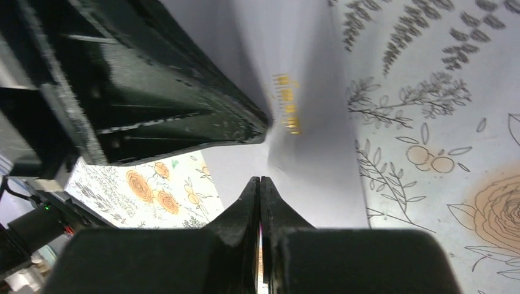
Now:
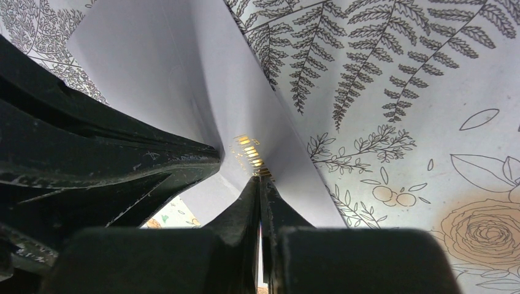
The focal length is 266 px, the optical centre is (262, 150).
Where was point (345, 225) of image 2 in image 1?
[367, 188]
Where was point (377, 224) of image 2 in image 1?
[402, 191]
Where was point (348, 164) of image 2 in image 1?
[387, 117]
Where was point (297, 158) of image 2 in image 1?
[332, 105]
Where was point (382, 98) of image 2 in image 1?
[446, 40]
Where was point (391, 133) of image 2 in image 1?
[445, 84]
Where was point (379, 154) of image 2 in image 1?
[426, 108]
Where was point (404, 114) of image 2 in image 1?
[467, 60]
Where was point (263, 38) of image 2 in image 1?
out of view
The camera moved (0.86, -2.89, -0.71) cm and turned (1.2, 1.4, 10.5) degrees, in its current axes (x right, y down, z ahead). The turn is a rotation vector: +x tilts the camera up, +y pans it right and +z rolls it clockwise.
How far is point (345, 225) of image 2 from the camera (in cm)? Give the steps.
Same point in image 1: (367, 188)
Lens distortion: small
Without the rotation = (367, 188) rotated by (-1.2, -1.4, -10.5) degrees = (365, 174)
Disparity in y = 174 - 225 = -51 px
Pixels from centre = 174 - 150 = 24 px
Depth = (focal length * move down - pixels from centre * move ahead) / disparity = (266 * (-2.89) - 24 * (-0.71)) / (-51) = (-768.74 - (-17.04)) / (-51) = -751.7 / (-51) = 14.7 cm
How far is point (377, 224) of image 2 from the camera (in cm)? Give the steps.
Same point in image 1: (402, 191)
Lens distortion: small
Without the rotation = (402, 191) rotated by (-1.2, -1.4, -10.5) degrees = (400, 171)
Disparity in y = 171 - 224 = -53 px
Pixels from centre = 171 - 150 = 21 px
Depth = (focal length * move down - pixels from centre * move ahead) / disparity = (266 * (-2.89) - 21 * (-0.71)) / (-53) = (-768.74 - (-14.91)) / (-53) = -753.83 / (-53) = 14.2 cm
